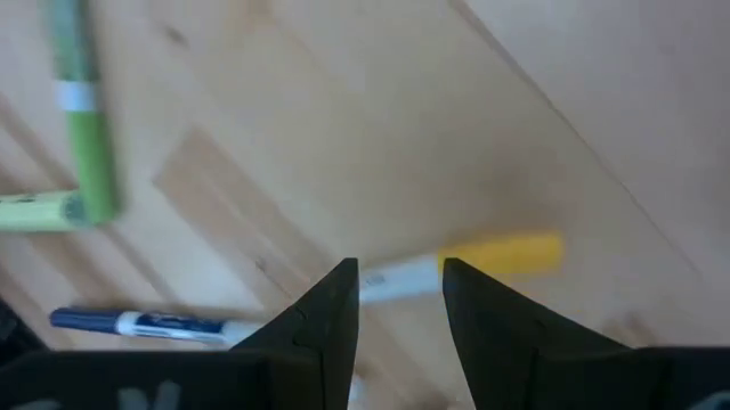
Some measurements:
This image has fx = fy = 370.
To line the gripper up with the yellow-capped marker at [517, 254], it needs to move 3.8 centimeters to the right.
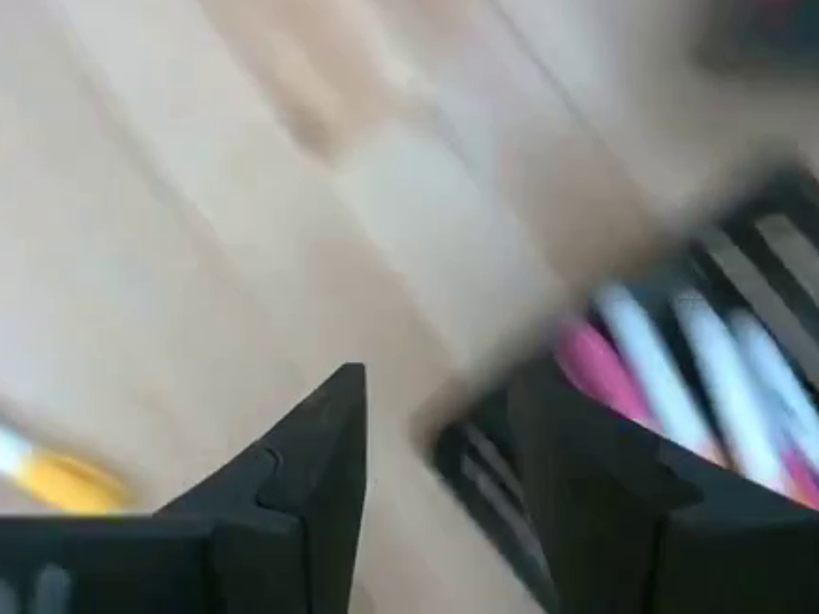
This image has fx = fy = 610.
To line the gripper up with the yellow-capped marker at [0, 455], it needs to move 13.5 centimeters to the left.
